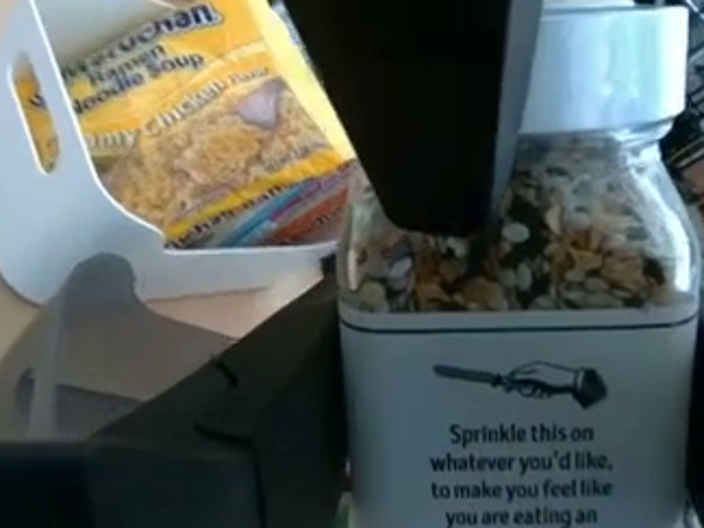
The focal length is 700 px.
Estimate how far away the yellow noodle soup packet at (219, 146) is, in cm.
37.5
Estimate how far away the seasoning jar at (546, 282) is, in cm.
7.6
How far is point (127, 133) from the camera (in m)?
0.350
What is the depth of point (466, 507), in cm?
8.0
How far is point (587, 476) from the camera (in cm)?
7.9
